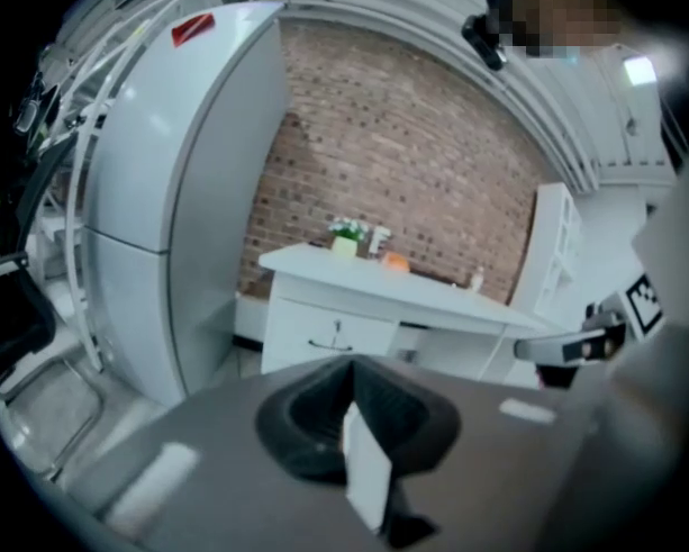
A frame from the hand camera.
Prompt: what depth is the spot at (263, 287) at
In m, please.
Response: Maybe 0.898 m.

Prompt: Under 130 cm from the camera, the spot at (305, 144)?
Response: yes

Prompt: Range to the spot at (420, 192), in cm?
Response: Estimated at 86.4 cm.

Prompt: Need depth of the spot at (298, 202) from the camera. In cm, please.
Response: I'd say 81.5 cm.

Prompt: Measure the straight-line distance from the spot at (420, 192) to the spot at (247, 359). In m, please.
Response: Estimated: 1.383 m.

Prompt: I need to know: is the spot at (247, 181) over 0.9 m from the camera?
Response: no

